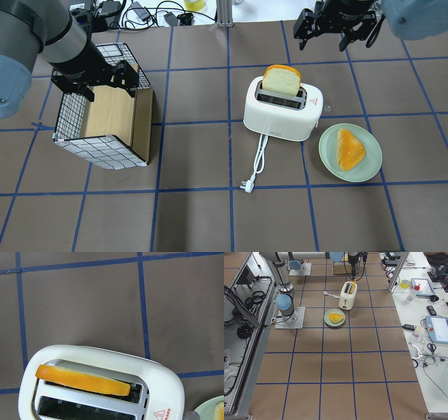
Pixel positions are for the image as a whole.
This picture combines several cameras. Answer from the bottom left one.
Estimate depth: the spot at <181, 339>. (Unit: cm)
=> 47.7 centimeters
How far would I have to move to get from the spot at <204, 319> to the spot at <93, 302> in a straight line? (Unit: cm)
=> 22.3 centimeters
Which is more close to camera, the spot at <114, 387> or the spot at <93, 302>?
=> the spot at <114, 387>
what's the real distance the spot at <174, 344> to the spot at <181, 339>
(Unit: cm)
=> 1.8 centimeters
